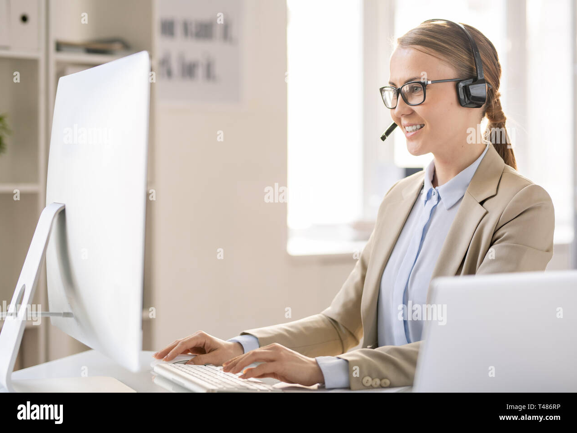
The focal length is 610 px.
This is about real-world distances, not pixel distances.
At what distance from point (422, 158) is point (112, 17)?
5.81 feet

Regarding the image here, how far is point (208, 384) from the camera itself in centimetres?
99

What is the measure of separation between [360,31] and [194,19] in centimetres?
96

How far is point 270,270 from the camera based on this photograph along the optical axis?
303cm

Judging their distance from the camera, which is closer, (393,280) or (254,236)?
(393,280)

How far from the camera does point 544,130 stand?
3.84 meters

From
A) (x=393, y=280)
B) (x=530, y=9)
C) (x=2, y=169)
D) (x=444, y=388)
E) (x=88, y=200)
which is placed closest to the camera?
(x=444, y=388)

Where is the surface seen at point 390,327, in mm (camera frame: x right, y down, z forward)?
(240, 259, 1428)

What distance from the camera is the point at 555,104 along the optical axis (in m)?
3.82

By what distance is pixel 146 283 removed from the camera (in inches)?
102

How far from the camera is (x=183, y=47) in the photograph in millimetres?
2842

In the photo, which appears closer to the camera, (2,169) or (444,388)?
(444,388)

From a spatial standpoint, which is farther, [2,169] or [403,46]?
[2,169]

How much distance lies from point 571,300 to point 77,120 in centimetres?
79

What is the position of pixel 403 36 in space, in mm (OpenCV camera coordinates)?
(277, -434, 1471)

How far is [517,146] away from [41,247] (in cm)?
342

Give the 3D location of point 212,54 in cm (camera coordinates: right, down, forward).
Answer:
(-36, -77, 291)

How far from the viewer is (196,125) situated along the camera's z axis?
283cm

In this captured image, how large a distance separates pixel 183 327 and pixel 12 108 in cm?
119

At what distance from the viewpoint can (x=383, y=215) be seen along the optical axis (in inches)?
62.5

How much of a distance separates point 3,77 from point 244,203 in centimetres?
117

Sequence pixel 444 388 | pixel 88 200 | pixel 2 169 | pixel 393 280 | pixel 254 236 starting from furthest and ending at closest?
pixel 254 236, pixel 2 169, pixel 393 280, pixel 88 200, pixel 444 388

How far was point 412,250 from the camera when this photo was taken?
1.42m
